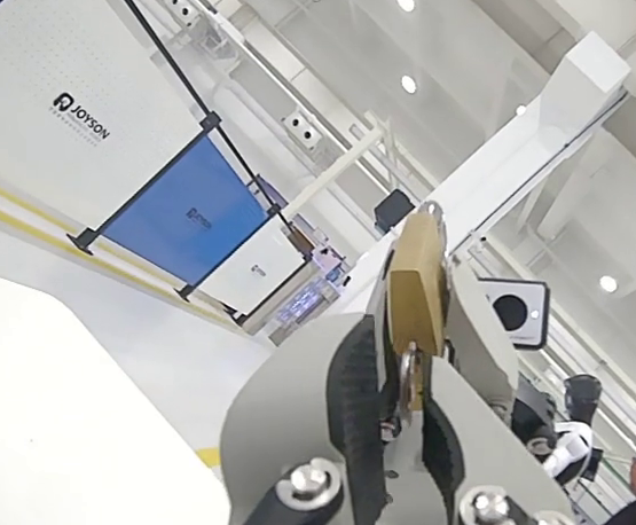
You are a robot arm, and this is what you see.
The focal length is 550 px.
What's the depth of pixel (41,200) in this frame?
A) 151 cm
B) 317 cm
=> B
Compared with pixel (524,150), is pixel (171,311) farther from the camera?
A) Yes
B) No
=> B
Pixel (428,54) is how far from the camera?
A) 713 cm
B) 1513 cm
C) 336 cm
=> A
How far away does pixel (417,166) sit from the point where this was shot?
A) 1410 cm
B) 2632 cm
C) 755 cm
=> C
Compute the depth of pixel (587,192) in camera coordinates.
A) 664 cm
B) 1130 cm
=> A
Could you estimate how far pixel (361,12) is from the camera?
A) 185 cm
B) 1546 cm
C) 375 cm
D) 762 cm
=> D
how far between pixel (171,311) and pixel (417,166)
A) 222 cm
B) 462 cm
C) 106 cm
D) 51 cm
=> B
